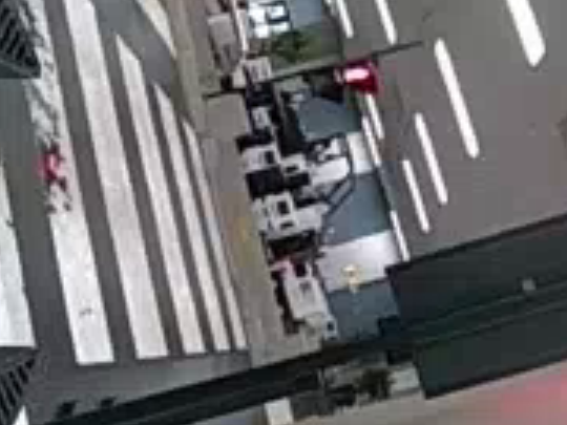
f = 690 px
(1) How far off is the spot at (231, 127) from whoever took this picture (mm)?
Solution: 7440
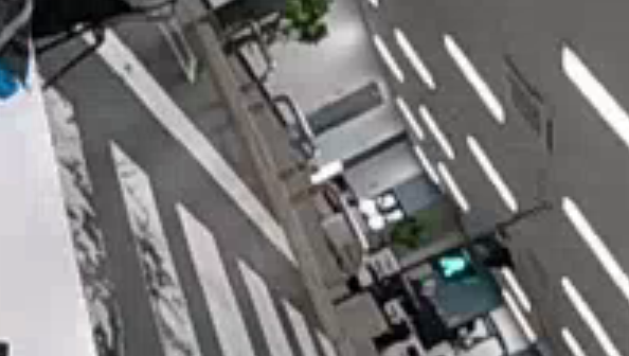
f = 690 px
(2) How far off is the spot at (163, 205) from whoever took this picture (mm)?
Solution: 3771
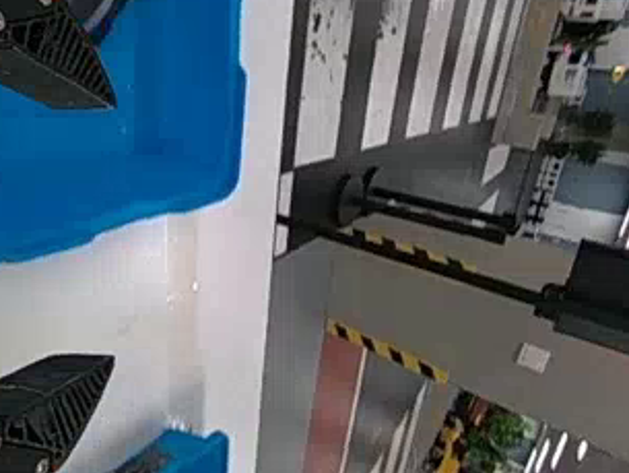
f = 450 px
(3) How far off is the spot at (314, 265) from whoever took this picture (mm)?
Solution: 2585
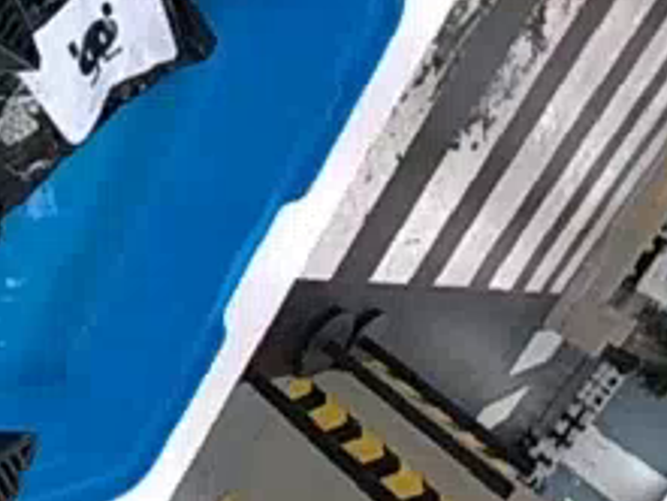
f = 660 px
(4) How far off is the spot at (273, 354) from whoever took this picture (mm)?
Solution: 2409
